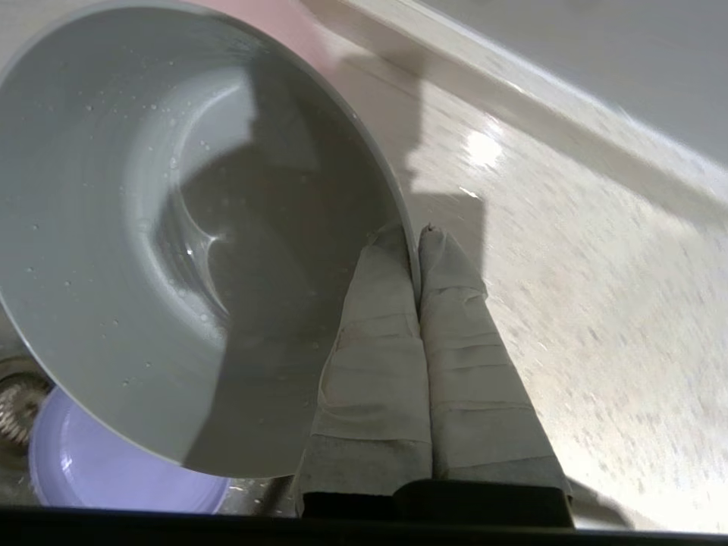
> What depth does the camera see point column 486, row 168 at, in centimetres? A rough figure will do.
27 cm
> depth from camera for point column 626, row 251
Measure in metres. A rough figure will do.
0.27 m
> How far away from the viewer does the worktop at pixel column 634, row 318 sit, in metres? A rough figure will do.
0.27 m
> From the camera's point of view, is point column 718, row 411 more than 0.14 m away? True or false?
True
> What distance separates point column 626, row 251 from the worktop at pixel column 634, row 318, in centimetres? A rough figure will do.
4 cm
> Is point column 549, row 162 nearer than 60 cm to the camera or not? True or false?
True
